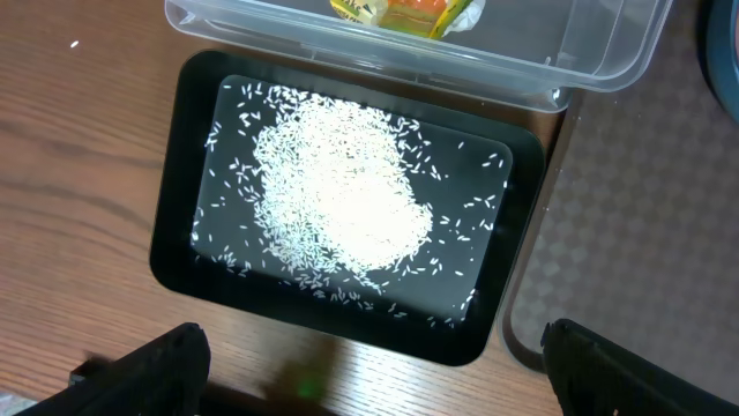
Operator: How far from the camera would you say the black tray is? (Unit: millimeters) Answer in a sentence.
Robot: Relative to the camera, the black tray sits at a depth of 313 millimetres.
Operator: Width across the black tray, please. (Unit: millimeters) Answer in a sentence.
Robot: To fit around the black tray, the fingers should spread 198 millimetres.
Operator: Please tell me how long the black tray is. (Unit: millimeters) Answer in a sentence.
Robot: The object referred to as the black tray is roughly 282 millimetres long.
